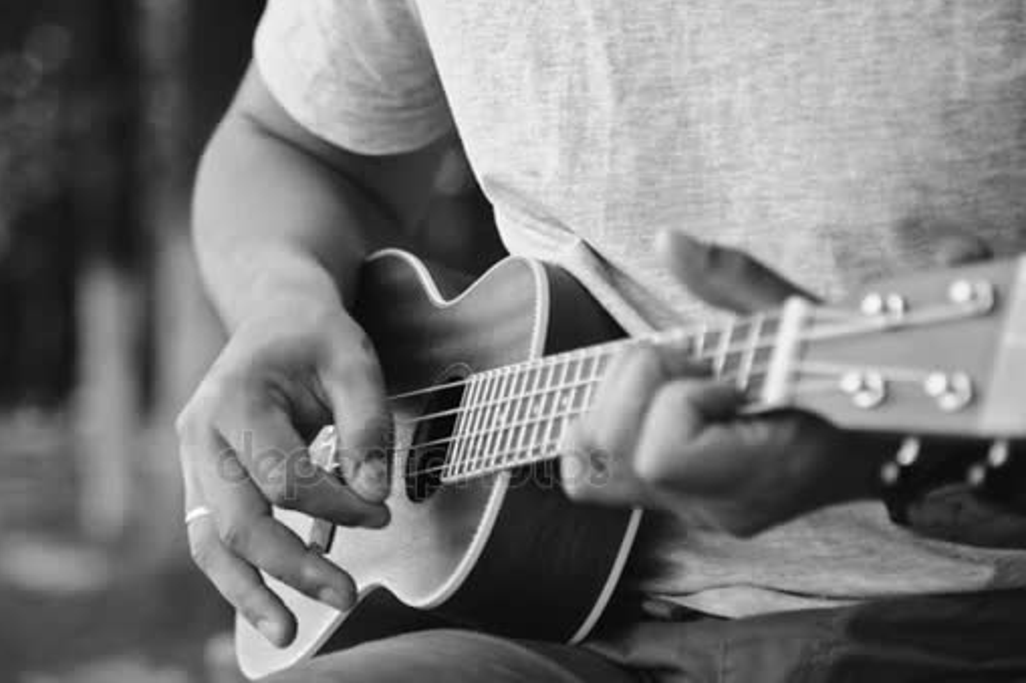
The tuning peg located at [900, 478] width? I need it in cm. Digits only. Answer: 1.2
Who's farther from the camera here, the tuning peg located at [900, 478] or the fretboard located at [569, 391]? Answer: fretboard
